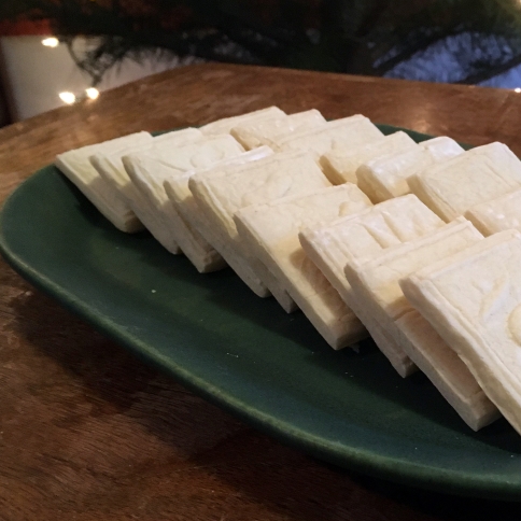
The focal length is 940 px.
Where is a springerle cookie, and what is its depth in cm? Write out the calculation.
Pixel: (413, 324)
Edge pixels: (394, 247), (476, 430)
Size in pixels = √((476 - 394)² + (430 - 247)²) = 201 px
Physical size ≈ 5.8 cm
Distance from the camera = focal length × physical size / size in pixels = 940 × 5.8 / 201 = 27.1 cm
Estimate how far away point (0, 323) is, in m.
0.314
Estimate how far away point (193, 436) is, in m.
0.277
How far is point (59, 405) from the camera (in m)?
0.287
